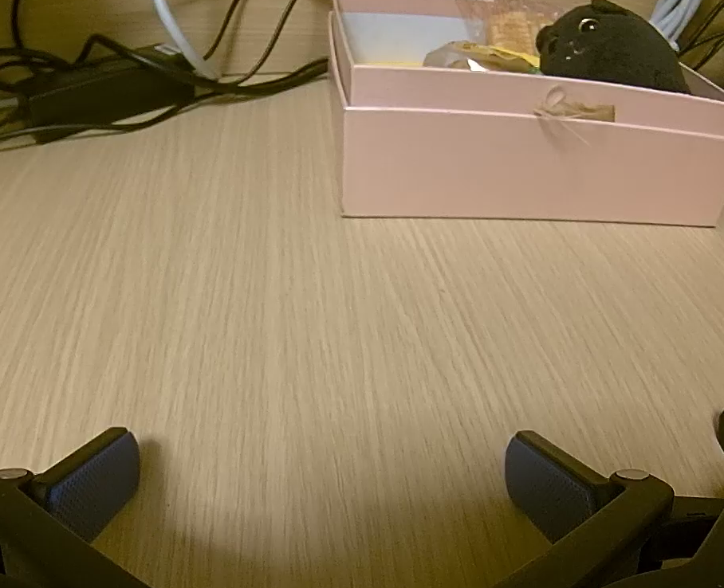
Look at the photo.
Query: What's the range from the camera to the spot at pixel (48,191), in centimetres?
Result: 27.1
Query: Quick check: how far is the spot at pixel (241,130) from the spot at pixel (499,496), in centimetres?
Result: 25.6
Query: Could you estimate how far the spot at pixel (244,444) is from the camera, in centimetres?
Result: 15.9
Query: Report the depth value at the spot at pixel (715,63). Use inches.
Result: 16.5
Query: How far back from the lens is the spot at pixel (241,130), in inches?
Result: 13.0
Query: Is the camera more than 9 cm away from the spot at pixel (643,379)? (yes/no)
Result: Yes
